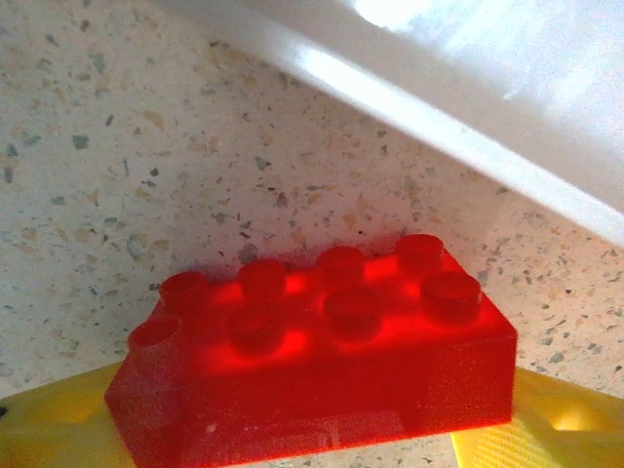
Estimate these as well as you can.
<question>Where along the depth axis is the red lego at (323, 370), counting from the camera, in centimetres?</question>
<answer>Approximately 5.5 centimetres</answer>
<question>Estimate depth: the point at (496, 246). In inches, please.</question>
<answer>Approximately 3.4 inches</answer>
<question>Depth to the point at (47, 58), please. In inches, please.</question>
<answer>Approximately 2.6 inches</answer>
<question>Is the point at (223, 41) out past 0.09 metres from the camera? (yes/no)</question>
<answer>No</answer>
